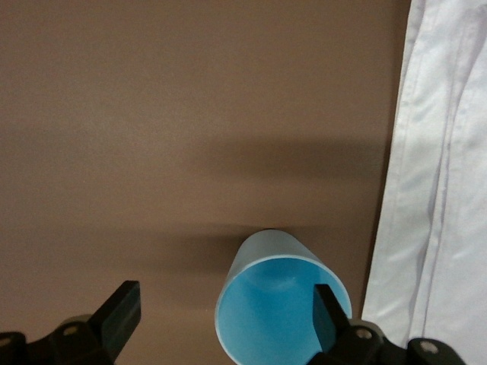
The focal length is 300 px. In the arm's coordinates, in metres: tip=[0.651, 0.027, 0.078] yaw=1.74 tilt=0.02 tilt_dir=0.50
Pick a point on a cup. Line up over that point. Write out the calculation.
Cup: pixel (264, 306)
Going straight down, the gripper lands at: (227, 296)
Offset right in the image: about 0.025 m
Offset up in the image: about -0.040 m
Image right, in the arm's axes = (cos(yaw), sin(yaw)) = (cos(1.74), sin(1.74)) = (-0.168, 0.986)
Image up, in the arm's axes = (-sin(yaw), cos(yaw)) = (-0.986, -0.168)
Move = offset right * image right + offset up * image up = 0.025 * (-0.168, 0.986) + (-0.040) * (-0.986, -0.168) = (0.035, 0.031) m
Goal = tip + move = (0.651, 0.027) + (0.035, 0.031) = (0.686, 0.058) m
Length of the move = sqrt(0.035^2 + 0.031^2) = 0.047 m
Lined up to begin with (within 0.02 m)? 0.047 >= 0.02, so no
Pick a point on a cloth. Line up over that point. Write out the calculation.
Cloth: pixel (427, 288)
Going straight down, the gripper lands at: (227, 296)
Offset right in the image: about 0.164 m
Offset up in the image: about -0.037 m, after correcting for the viewing angle (in raw pixels, the point is above the landing spot)
Image right, in the arm's axes = (cos(yaw), sin(yaw)) = (cos(1.74), sin(1.74)) = (-0.168, 0.986)
Image up, in the arm's axes = (-sin(yaw), cos(yaw)) = (-0.986, -0.168)
Move = offset right * image right + offset up * image up = 0.164 * (-0.168, 0.986) + (-0.037) * (-0.986, -0.168) = (0.009, 0.168) m
Goal = tip + move = (0.651, 0.027) + (0.009, 0.168) = (0.660, 0.195) m
Length of the move = sqrt(0.009^2 + 0.168^2) = 0.168 m
Lined up to begin with (within 0.02 m)? 0.168 >= 0.02, so no
